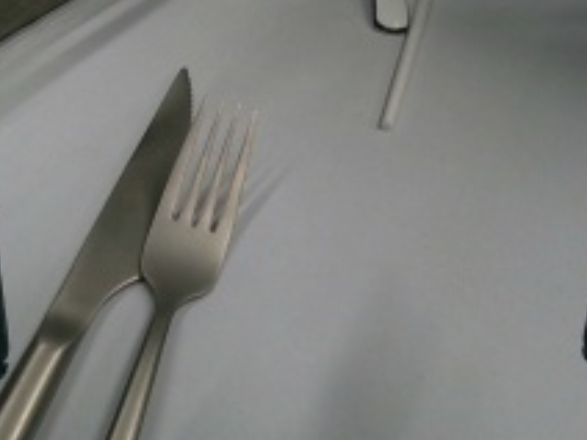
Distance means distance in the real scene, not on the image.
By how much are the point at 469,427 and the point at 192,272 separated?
0.278 ft

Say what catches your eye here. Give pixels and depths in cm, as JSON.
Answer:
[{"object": "fork", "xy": [186, 244], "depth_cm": 17.9}, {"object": "knife", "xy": [109, 255], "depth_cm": 17.1}]

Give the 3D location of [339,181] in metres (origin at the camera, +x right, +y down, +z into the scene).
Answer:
(0.015, -0.014, 0.213)

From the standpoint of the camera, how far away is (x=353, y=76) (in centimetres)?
25.8

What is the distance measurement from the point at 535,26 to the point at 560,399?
0.695ft

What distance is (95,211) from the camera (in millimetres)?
184

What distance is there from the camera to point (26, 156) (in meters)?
0.193

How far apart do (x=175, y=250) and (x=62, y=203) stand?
0.040 m

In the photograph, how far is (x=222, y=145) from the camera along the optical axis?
0.702 feet

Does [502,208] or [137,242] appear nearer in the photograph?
[137,242]

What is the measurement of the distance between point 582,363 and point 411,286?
52 millimetres

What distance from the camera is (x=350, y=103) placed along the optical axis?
9.59 inches

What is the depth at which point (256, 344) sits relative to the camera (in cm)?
16.5

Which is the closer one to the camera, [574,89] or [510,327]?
[510,327]

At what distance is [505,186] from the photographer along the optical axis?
8.96 inches

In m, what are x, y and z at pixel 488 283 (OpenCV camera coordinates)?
(0.061, 0.020, 0.195)

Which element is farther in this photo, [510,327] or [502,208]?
[502,208]

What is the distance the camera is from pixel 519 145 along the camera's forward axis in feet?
0.807
